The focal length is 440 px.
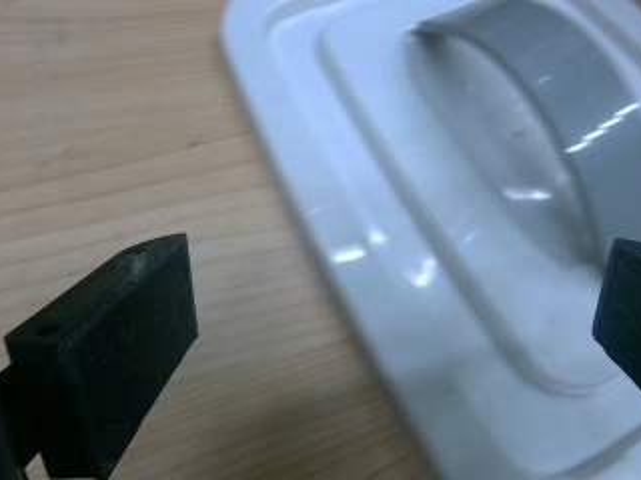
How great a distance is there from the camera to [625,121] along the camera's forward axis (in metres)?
0.111

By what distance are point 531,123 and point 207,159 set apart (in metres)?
0.126

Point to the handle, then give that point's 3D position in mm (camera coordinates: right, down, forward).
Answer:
[571,129], at (67, -30, 110)

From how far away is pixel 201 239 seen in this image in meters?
0.151

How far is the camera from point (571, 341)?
13.0 centimetres

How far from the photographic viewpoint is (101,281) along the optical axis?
0.071 meters

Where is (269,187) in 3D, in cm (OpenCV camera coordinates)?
(-1.8, -1.9, 15.8)

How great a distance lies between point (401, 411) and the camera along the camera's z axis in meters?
0.124

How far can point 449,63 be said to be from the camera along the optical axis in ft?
0.587

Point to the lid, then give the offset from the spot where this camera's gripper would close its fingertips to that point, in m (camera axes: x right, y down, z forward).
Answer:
(489, 261), offset (0.038, 0.001, 0.031)

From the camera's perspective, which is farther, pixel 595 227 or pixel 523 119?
pixel 523 119

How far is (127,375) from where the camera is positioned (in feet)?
0.228

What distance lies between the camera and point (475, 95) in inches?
6.74

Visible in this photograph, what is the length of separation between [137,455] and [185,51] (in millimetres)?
155

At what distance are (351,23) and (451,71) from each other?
5.1 centimetres

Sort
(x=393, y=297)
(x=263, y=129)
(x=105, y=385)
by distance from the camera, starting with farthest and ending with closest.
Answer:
1. (x=263, y=129)
2. (x=393, y=297)
3. (x=105, y=385)

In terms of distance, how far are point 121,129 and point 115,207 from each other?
0.113ft

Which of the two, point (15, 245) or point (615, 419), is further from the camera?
point (15, 245)

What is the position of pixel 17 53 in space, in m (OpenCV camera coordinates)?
(-0.127, -0.079, 0.191)
